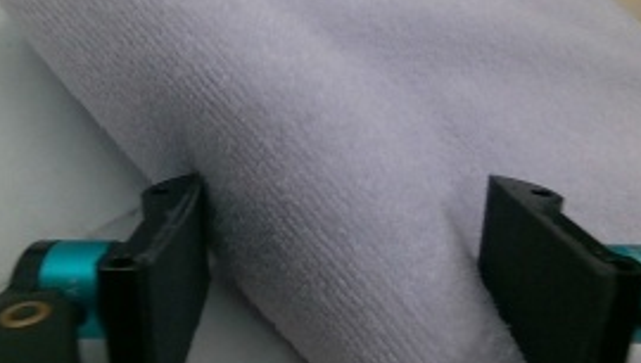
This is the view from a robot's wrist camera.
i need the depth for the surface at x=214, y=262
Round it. roughly 10 centimeters
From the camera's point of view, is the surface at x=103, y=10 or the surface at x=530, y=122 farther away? the surface at x=530, y=122
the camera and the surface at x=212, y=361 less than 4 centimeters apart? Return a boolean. false
